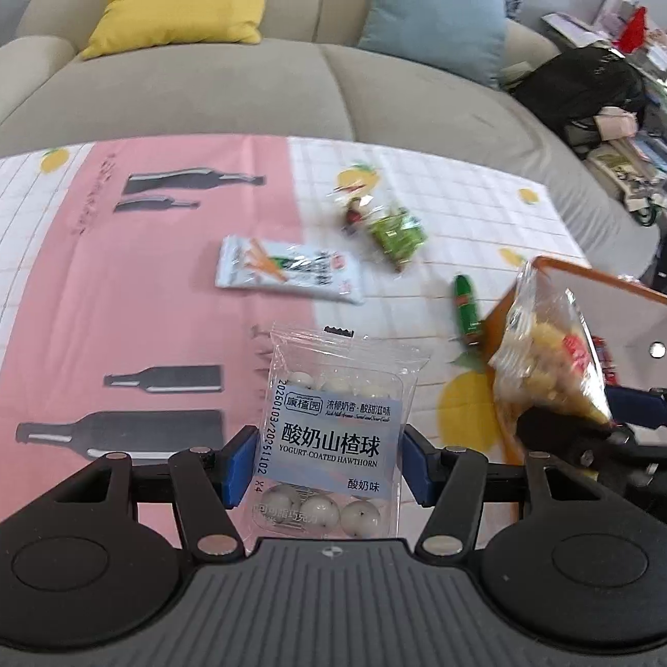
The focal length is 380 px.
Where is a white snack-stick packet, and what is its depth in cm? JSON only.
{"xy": [289, 270], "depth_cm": 35.1}
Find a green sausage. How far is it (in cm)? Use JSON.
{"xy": [467, 310], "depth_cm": 36.5}
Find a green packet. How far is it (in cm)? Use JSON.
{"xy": [395, 238], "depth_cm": 38.1}
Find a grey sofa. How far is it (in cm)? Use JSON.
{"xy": [277, 92], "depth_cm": 57.8}
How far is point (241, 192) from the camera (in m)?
0.41
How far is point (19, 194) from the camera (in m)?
0.35
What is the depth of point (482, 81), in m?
0.89
